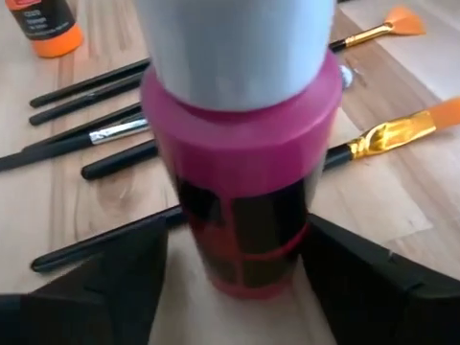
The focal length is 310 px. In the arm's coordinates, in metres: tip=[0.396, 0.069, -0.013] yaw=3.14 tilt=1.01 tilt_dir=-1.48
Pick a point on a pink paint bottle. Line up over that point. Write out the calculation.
Pink paint bottle: pixel (240, 157)
Going straight down, the gripper lands at: (240, 227)
Offset right in the picture ≈ 0.003 m
Offset up in the picture ≈ -0.022 m (as if seen from straight overhead; perspective puts the point's pixel above the landing spot)
Picture right, in the arm's axes = (cos(yaw), sin(yaw)) = (cos(3.14), sin(3.14)) = (-1.000, 0.002)
Picture up, in the arm's axes = (-sin(yaw), cos(yaw)) = (-0.002, -1.000)
Move = offset right × picture right + offset up × picture up = 0.003 × (-1.000, 0.002) + (-0.022) × (-0.002, -1.000) = (-0.003, 0.022) m
Target = tip + move = (0.396, 0.069) + (-0.003, 0.022) = (0.393, 0.091) m
Distance to move = √((-0.003)² + 0.022²) = 0.022 m
Lined up before the move (within 0.02 m)? 0.022 ≥ 0.02, so no
